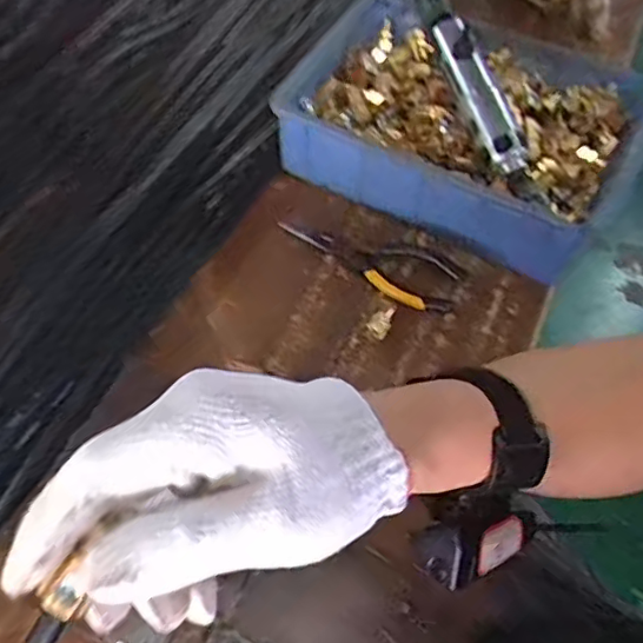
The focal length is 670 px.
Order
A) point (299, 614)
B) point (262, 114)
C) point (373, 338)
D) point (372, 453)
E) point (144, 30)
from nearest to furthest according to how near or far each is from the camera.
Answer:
point (372, 453) → point (299, 614) → point (373, 338) → point (262, 114) → point (144, 30)

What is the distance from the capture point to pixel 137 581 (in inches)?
8.65

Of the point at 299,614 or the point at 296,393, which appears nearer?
the point at 296,393

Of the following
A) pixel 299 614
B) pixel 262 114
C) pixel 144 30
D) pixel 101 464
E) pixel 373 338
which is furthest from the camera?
pixel 144 30

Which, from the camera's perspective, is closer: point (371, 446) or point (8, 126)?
point (371, 446)

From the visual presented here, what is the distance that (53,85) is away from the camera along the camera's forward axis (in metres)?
0.68

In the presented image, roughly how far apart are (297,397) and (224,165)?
0.39m

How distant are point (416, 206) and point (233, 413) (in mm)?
400

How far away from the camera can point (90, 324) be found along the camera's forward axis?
1.739 ft

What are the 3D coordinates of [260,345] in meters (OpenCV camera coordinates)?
(-0.049, 0.020, 0.542)

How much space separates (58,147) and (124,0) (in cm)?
21.5

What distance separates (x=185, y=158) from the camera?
1.982 feet

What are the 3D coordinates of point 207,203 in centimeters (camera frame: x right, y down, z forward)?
(-10.2, -10.6, 59.9)

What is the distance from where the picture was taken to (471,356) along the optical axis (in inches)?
21.51

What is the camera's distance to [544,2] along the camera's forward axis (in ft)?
2.44

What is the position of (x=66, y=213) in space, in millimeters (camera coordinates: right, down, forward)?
(-226, -95, 591)

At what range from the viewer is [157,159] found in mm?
609

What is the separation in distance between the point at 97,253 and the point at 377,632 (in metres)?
0.37

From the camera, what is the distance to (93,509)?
0.23 metres

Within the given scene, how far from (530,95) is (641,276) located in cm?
116.5

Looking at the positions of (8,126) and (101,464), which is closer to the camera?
(101,464)

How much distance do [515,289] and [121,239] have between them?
1.125 feet

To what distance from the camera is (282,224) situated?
606 mm
